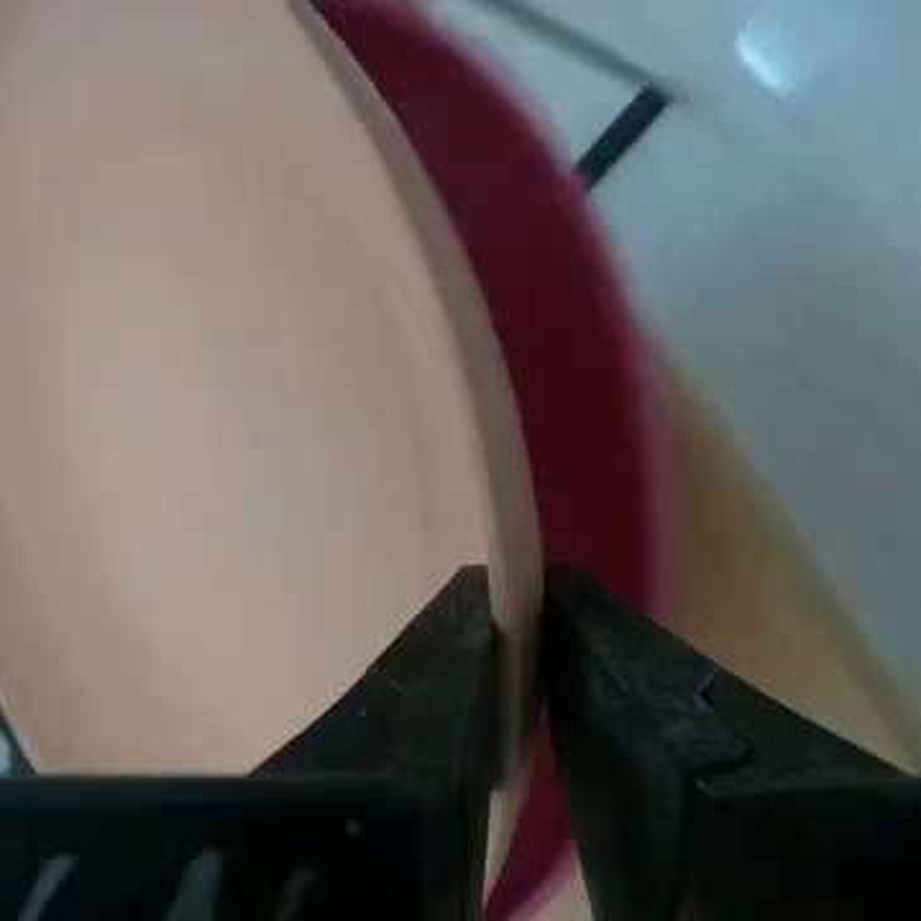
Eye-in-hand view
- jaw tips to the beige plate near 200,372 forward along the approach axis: 0.072 meters
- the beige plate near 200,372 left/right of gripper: left
